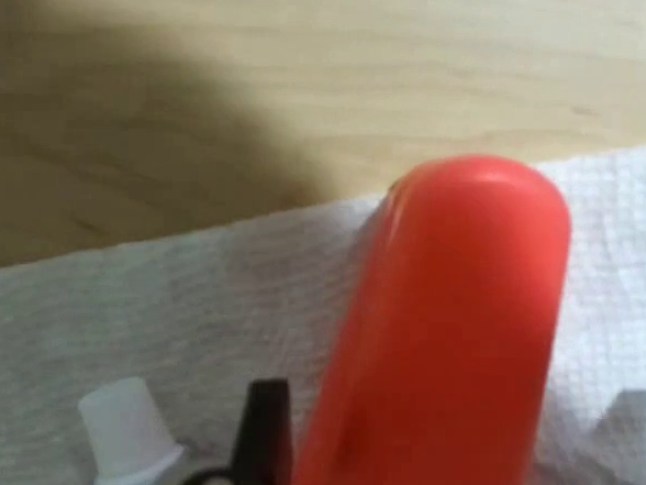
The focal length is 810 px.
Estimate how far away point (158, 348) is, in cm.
19.9
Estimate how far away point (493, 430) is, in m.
0.170
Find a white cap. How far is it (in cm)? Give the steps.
Location: (125, 431)
Opposite edges: (92, 459), (165, 422)
Size in the image = sqrt((165 - 92)^2 + (459 - 422)^2) = 82 px
Physical size ≈ 1.9 cm
Distance from the camera = focal length * physical size / size in the image = 810 * 1.9 / 82 = 18.8 cm
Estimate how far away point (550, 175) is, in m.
0.187
